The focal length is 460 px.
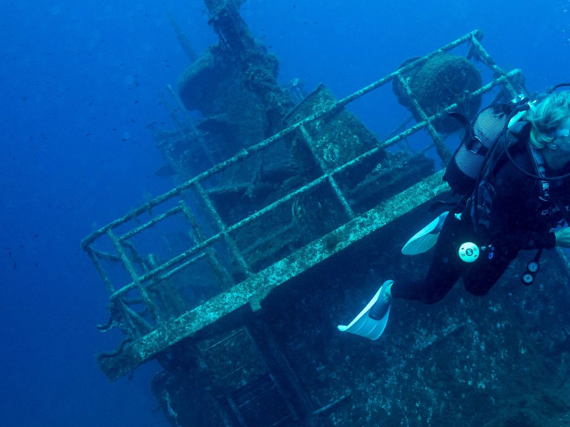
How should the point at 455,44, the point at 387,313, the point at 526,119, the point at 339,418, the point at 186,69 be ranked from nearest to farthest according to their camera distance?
the point at 526,119 → the point at 387,313 → the point at 339,418 → the point at 455,44 → the point at 186,69

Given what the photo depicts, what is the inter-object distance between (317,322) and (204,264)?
10.5 m

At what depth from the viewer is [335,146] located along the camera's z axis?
22.9 ft

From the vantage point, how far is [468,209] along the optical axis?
377 cm

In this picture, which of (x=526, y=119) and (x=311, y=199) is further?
(x=311, y=199)

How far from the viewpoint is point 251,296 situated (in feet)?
19.8

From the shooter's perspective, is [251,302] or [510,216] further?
[251,302]

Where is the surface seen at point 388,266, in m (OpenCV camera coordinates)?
(1.49, 0.75, 6.52)

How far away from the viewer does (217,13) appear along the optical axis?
36.6ft

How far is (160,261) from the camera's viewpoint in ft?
34.5

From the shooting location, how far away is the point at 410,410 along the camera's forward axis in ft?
19.7

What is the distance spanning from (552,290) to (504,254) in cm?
369

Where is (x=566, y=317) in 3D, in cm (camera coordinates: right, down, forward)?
(407, 151, 630)

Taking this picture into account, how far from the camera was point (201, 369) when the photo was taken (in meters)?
6.29

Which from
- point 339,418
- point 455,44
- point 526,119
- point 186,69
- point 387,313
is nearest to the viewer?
point 526,119

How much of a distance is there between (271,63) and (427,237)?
27.4 feet

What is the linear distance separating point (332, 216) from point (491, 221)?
3550 mm

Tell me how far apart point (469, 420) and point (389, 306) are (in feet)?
6.54

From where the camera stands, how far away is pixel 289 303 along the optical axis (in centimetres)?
663

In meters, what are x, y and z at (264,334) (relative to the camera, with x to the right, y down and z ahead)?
(-0.27, 1.68, 6.58)

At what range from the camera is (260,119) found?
12650 millimetres

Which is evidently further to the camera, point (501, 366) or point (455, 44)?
point (455, 44)

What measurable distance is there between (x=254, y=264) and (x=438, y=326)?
272 cm
